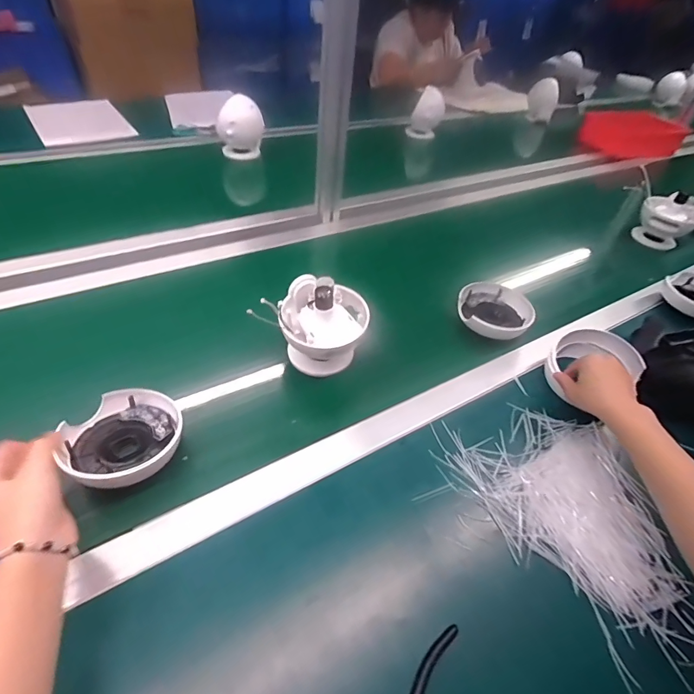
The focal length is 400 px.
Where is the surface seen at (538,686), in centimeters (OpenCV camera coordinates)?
(16.0, 28.5, 33.7)

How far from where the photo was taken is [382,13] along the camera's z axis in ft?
5.143

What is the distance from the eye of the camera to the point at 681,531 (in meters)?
0.382

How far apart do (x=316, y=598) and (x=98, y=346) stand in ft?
3.177

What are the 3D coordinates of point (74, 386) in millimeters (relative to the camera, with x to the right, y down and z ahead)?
(-699, 101, 1032)

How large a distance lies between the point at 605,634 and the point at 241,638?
0.330 metres

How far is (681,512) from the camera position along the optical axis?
38.7cm

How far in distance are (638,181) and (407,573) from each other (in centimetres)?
96.1

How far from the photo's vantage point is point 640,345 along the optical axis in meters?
0.672

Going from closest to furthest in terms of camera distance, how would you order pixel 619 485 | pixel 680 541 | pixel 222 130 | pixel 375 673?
pixel 375 673
pixel 680 541
pixel 619 485
pixel 222 130

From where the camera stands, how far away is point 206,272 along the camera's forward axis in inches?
46.39

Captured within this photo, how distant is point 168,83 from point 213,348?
1656 mm

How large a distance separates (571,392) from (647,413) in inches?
3.22

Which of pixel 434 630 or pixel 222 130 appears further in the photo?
pixel 222 130

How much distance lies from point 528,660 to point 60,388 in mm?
1111

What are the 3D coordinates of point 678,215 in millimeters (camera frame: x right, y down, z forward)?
(713, -283, 865)

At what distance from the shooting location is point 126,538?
42.9cm

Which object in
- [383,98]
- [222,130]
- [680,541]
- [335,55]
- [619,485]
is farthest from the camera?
[383,98]

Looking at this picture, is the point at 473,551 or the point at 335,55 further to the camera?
the point at 335,55

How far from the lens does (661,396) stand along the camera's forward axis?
21.27 inches

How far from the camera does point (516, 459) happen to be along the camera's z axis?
0.489 metres

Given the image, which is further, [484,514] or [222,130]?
[222,130]

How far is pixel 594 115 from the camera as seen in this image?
1429 millimetres
